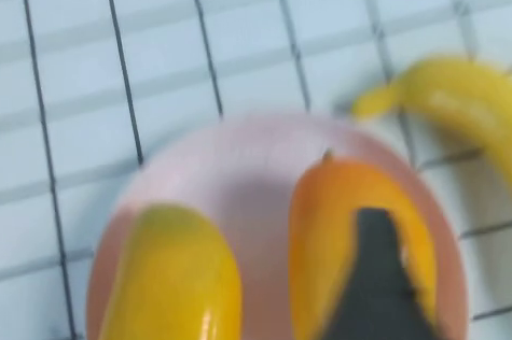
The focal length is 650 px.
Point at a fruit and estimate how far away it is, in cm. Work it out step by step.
Pixel: (171, 317)
Opposite edges: (114, 288), (239, 288)
Size in pixels = 239 - 114 = 125 px
Real size ≈ 5.6 cm
Depth = focal length * real size / size in pixels = 650 * 5.6 / 125 = 29.1 cm
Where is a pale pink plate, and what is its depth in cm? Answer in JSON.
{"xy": [236, 171], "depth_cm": 35.9}
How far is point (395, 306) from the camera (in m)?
0.08
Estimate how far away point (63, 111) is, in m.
0.38
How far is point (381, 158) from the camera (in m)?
0.35
